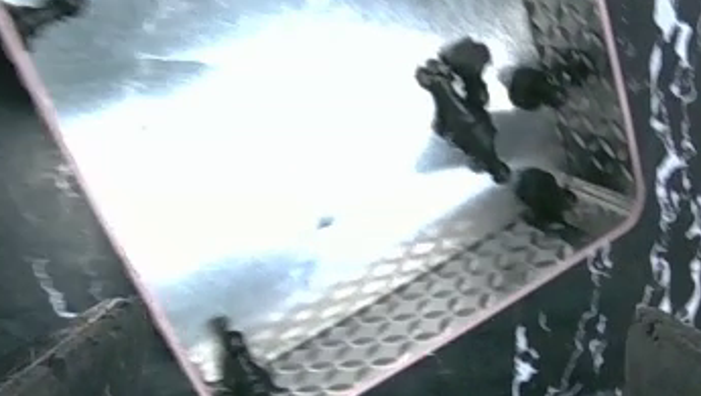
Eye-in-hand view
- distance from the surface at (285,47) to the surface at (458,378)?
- 6.3 inches
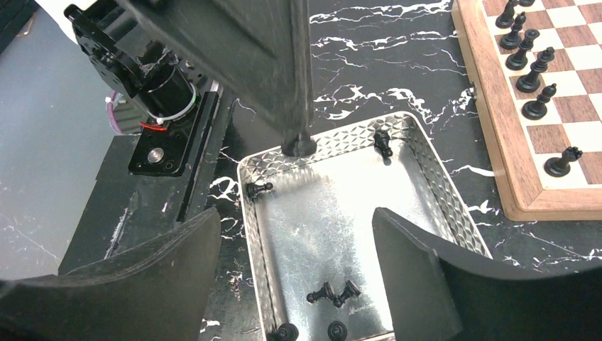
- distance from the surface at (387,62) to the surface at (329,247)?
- 9.4 inches
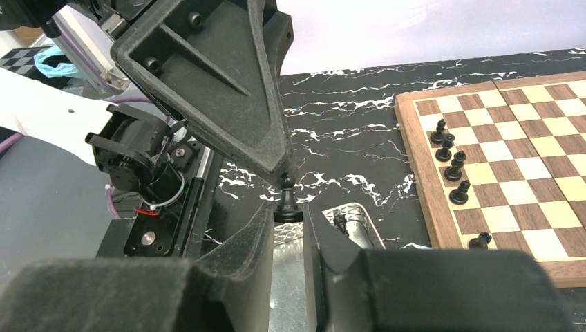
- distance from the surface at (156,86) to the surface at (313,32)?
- 18.5 inches
